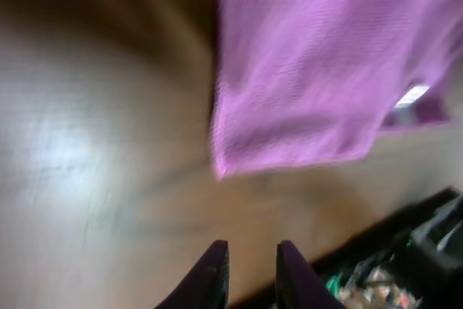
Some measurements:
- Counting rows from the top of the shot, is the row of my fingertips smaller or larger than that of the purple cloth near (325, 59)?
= larger
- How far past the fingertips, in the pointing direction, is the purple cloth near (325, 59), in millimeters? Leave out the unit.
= 97
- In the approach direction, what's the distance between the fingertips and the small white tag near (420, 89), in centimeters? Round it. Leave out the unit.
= 17
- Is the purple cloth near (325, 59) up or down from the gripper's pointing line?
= up
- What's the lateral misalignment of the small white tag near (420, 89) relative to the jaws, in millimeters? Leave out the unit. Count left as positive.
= -147
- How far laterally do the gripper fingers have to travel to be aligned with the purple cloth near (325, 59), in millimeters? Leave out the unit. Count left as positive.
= -44
